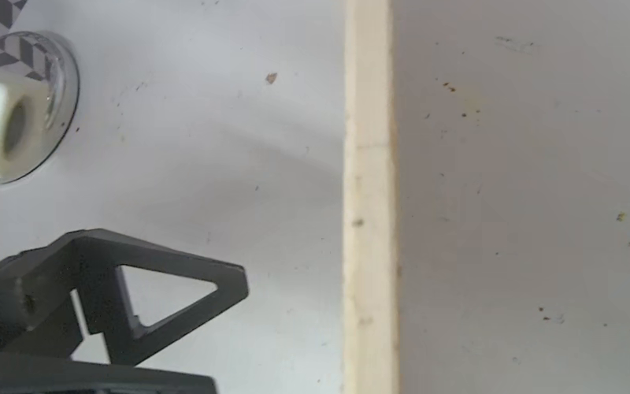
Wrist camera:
> How much distance separates the camera from the point at [285, 393] in metres? No need to be exact. Tell me briefly.
0.37 m, roughly.
> Work out how far the point at [386, 306] is from the camera's viewpoint. Report lengths in metres. No need to be exact. Tell me briefly.
Depth: 0.08 m.
> From where the camera stands, is the point at [349, 324] or the point at [297, 172] closer? Tell me briefly.
Should be the point at [349, 324].
